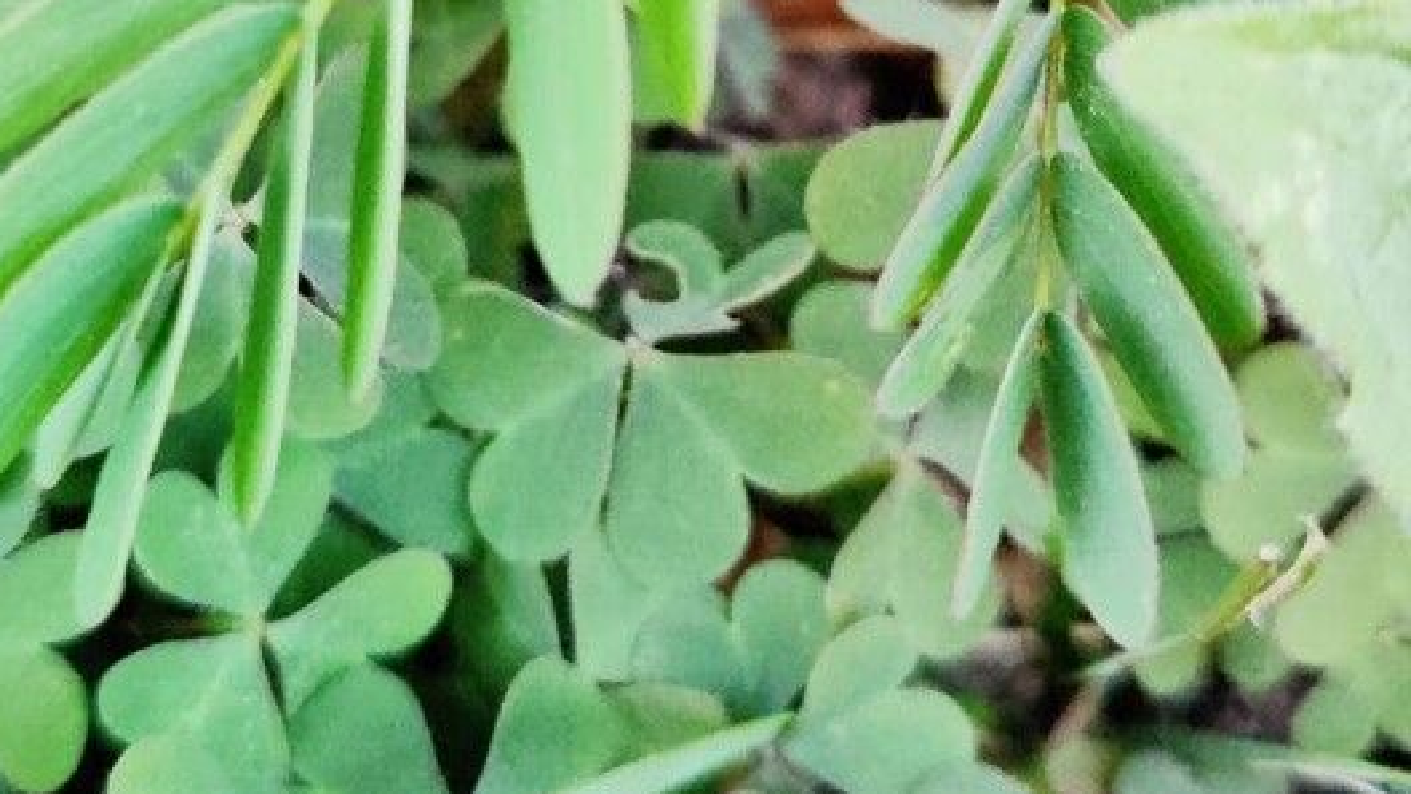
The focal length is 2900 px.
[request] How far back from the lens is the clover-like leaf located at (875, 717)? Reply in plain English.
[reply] 6.8 inches.
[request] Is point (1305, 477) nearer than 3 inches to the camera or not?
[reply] no
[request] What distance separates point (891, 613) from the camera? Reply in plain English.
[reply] 7.0 inches, roughly.
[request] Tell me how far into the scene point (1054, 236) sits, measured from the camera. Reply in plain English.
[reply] It's about 6.0 inches away.
